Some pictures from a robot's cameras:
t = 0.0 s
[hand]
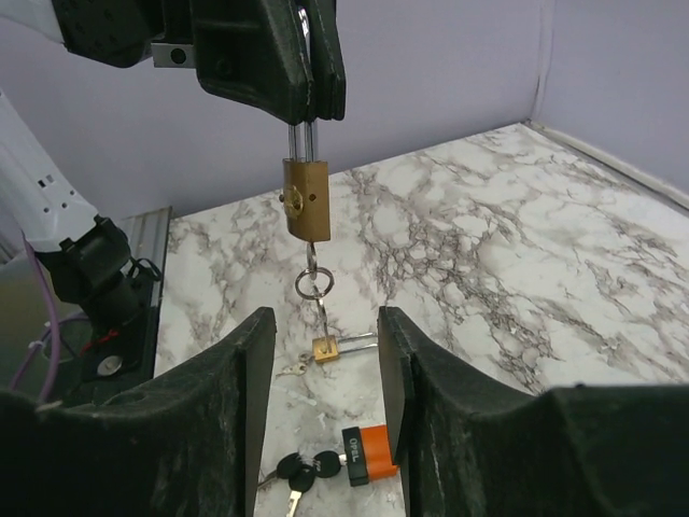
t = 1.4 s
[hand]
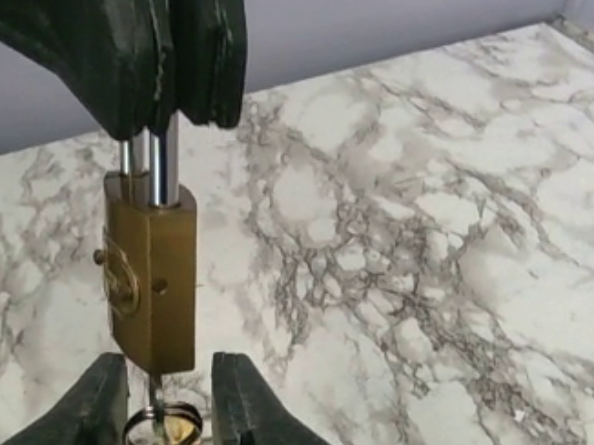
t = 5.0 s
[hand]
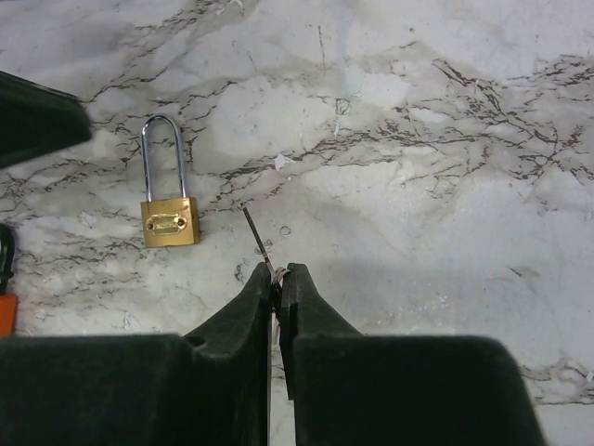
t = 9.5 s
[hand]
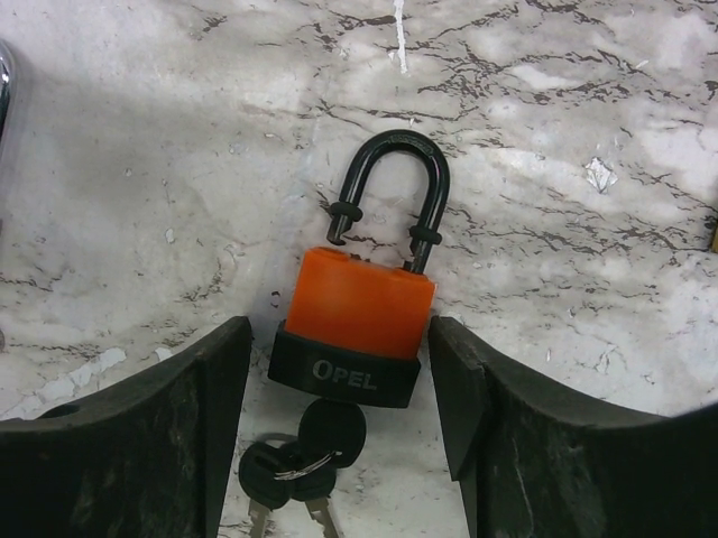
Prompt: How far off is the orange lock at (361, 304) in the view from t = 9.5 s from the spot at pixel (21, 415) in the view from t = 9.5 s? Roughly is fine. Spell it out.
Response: Thirteen centimetres.

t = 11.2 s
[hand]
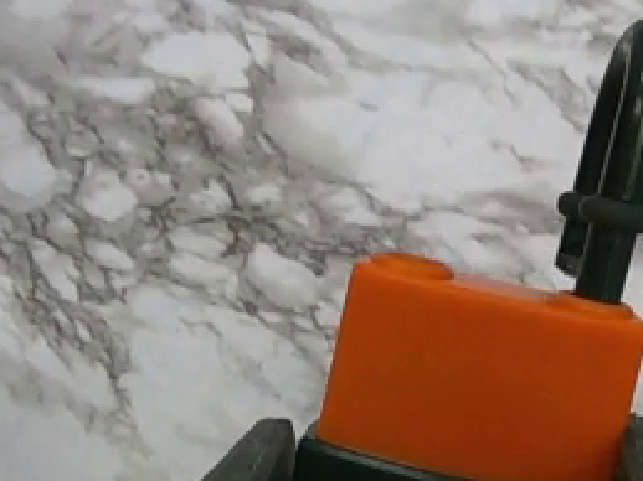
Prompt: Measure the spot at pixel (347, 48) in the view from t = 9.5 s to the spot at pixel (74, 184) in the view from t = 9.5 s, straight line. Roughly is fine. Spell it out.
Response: Ten centimetres.

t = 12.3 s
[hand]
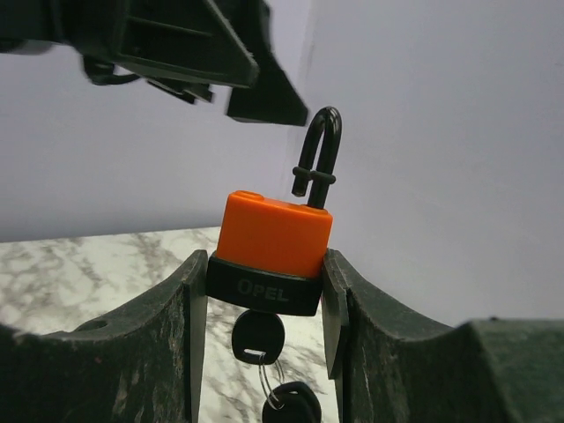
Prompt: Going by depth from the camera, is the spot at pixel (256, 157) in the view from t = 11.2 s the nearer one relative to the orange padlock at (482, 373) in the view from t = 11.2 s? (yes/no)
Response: No.

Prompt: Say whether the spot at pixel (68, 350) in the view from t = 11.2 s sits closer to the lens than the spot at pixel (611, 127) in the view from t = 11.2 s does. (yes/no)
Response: No.

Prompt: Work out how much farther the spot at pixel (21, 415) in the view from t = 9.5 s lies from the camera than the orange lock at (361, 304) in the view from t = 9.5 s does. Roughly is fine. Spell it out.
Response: Three centimetres.

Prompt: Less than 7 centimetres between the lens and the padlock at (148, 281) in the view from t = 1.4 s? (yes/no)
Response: No.

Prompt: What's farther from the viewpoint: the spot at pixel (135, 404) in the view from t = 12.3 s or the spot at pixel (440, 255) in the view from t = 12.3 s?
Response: The spot at pixel (440, 255) in the view from t = 12.3 s.

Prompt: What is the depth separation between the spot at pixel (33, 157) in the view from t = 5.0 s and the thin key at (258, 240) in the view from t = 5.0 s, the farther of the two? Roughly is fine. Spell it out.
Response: Nine centimetres.

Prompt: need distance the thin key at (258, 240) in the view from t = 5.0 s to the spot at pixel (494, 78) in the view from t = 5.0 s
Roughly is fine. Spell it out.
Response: Fifteen centimetres.

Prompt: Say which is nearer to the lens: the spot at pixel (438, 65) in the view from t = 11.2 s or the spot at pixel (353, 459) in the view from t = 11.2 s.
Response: The spot at pixel (353, 459) in the view from t = 11.2 s.

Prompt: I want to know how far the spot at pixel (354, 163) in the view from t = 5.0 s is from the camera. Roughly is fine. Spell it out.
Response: Nineteen centimetres.

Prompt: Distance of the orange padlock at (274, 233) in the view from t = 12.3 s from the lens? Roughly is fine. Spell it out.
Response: Thirteen centimetres.

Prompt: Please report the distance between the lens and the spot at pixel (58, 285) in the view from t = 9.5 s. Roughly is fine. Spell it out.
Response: Fifteen centimetres.

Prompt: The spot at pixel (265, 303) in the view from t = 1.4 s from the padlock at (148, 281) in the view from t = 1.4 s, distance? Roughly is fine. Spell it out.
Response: Forty-three centimetres.

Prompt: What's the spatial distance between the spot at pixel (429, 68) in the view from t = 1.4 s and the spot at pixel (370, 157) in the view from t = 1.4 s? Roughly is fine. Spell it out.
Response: Seventeen centimetres.

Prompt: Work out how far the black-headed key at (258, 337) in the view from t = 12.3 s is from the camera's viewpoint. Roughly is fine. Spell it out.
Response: Fourteen centimetres.

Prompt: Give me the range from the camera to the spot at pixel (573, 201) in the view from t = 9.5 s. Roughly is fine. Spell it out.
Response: Fifteen centimetres.

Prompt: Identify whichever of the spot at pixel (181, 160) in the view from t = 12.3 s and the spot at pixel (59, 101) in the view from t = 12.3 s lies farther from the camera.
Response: The spot at pixel (181, 160) in the view from t = 12.3 s.

